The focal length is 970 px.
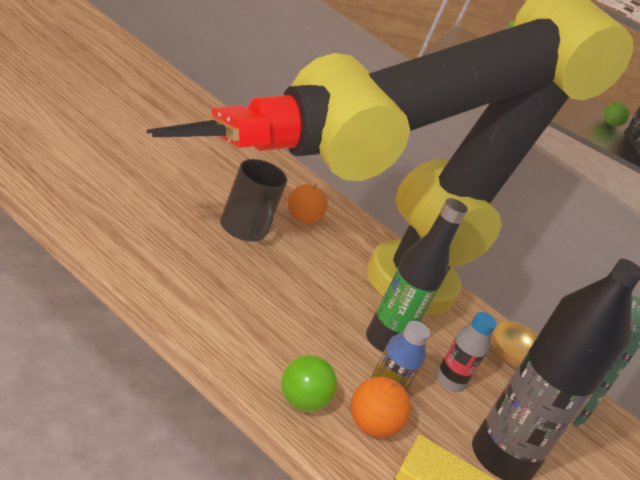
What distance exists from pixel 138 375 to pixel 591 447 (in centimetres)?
133.8

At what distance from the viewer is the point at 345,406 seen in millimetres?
1193

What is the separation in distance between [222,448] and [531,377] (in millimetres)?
1288

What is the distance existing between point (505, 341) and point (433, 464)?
0.340 metres

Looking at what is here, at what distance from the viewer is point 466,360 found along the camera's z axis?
1.260m

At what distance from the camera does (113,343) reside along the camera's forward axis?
7.956 feet

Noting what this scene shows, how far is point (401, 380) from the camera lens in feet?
3.932

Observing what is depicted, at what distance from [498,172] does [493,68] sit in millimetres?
177

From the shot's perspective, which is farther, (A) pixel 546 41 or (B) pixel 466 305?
(B) pixel 466 305

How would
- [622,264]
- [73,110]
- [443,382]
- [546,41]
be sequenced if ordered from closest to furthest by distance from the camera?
1. [622,264]
2. [546,41]
3. [443,382]
4. [73,110]

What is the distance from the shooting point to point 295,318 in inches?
51.03

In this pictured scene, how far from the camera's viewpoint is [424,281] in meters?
1.235

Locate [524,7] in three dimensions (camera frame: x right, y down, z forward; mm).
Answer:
(265, -301, 1263)

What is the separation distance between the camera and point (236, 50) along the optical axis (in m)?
2.038

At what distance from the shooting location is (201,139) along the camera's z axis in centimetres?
158.2

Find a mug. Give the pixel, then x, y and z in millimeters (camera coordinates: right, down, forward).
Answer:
[253,200], at (-93, -55, 1359)

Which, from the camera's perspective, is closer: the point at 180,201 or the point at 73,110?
the point at 180,201

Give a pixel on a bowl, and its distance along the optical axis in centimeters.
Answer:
(512, 341), 142.1 centimeters

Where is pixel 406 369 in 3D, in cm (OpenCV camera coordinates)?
(10.5, 15.8, 118.8)
